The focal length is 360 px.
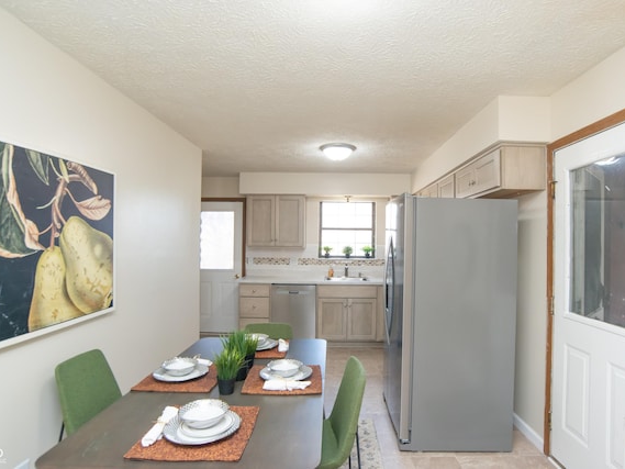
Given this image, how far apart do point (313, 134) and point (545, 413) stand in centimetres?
278

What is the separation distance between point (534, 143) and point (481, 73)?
0.70 meters

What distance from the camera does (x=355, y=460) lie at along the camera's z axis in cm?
233

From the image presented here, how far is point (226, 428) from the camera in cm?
126

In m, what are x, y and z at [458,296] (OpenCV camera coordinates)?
(1.00, 0.42, 2.41)

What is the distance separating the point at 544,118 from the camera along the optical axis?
92.8 inches

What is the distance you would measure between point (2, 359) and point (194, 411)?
1.00 metres

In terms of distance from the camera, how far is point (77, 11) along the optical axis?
1589mm

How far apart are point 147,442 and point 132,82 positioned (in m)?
2.06

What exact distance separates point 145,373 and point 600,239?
3176 millimetres

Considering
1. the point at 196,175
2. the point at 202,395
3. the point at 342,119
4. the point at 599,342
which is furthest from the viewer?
the point at 196,175

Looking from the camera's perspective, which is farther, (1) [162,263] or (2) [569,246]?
(1) [162,263]

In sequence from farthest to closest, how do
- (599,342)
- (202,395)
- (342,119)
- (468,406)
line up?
1. (342,119)
2. (468,406)
3. (599,342)
4. (202,395)

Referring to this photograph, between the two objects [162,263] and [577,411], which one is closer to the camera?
[577,411]

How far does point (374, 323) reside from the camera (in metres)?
4.79

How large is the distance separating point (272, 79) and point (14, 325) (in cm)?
182

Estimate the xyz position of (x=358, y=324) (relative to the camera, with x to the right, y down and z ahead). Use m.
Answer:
(0.63, 1.22, 4.81)

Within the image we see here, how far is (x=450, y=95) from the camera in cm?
234

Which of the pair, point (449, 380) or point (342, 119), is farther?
point (342, 119)

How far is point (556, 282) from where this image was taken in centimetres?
227

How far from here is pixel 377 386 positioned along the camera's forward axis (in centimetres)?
355

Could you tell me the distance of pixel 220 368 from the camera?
5.32 feet

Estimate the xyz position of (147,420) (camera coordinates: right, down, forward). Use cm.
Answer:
(-63, 71, 139)
